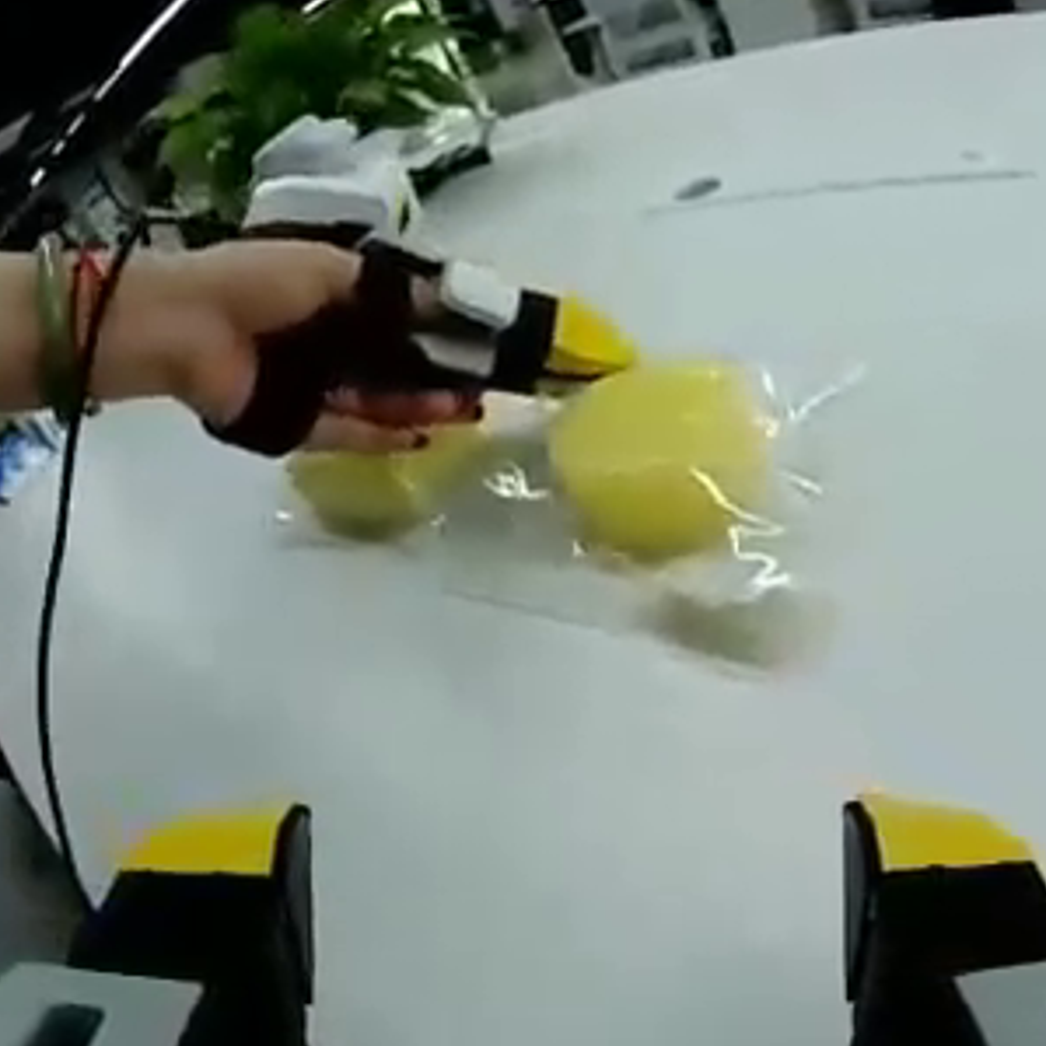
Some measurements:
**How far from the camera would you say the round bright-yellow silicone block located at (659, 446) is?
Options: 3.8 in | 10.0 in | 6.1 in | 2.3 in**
10.0 in

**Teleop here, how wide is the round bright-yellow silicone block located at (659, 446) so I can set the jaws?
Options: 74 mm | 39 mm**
74 mm

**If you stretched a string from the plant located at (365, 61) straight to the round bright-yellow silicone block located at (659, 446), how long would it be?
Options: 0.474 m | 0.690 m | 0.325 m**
0.690 m

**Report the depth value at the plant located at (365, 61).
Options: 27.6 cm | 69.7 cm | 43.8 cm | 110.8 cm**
69.7 cm

